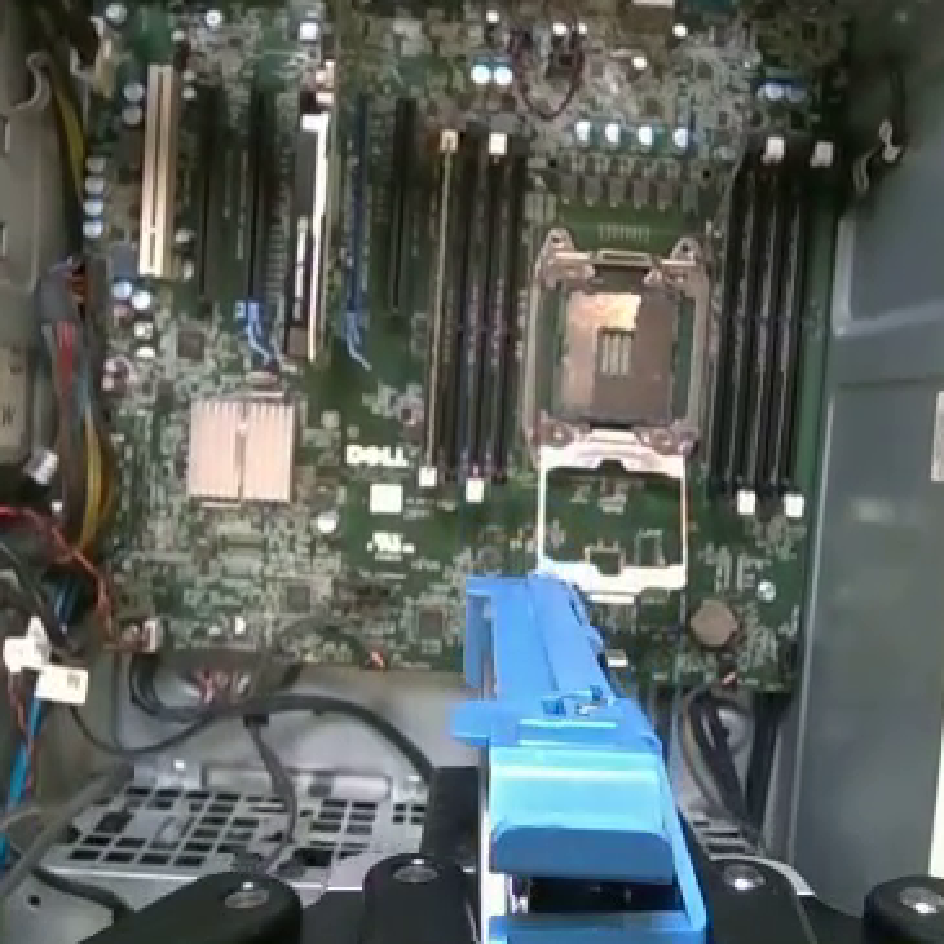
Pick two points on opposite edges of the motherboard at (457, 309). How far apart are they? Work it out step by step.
Actual size ≈ 30.9 cm
Edges: (107, 287), (824, 332)
Size in the image = √((824 - 107)² + (332 - 287)²) = 718 px
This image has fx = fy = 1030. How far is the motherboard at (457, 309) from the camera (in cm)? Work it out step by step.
Distance from the camera = focal length × actual size / size in the image = 1030 × 30.9 / 718 = 44.3 cm
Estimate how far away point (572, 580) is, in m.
0.419
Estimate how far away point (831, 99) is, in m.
0.435
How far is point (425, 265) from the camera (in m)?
0.440
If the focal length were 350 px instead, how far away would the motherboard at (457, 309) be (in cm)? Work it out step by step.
Distance from the camera = focal length × actual size / size in the image = 350 × 30.9 / 718 = 15.1 cm
